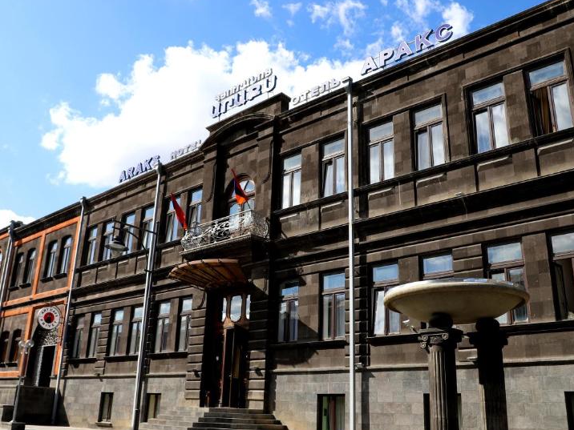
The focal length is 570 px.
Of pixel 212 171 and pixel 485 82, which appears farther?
pixel 212 171

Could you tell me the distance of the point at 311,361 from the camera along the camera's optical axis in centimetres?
1867

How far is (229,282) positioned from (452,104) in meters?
10.5

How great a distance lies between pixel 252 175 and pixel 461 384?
12089mm

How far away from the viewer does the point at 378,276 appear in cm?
1804

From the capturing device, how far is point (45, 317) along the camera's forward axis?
28.0m

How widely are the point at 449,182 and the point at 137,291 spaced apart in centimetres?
1619

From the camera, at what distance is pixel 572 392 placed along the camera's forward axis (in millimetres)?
13359

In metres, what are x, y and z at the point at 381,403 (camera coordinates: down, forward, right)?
(5.51, 16.38, 2.77)

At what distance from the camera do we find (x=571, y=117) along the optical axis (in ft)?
50.0

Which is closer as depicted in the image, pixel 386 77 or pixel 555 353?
pixel 555 353

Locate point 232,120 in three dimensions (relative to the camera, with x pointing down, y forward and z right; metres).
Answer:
(-4.10, 24.58, -2.35)

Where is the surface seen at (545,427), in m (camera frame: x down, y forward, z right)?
(5.05, 13.33, 6.11)

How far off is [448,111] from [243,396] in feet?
40.5

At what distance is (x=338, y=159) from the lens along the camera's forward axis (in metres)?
20.6

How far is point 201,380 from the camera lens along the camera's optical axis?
21532mm

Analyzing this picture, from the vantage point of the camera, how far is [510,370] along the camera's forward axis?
1426cm

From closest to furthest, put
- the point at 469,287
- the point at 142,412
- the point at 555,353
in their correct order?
the point at 469,287 → the point at 555,353 → the point at 142,412

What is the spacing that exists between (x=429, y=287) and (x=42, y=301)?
28315mm

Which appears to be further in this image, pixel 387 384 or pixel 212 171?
pixel 212 171

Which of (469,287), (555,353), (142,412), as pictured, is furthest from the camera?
(142,412)

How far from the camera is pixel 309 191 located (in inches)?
824

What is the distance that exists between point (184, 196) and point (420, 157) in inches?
479
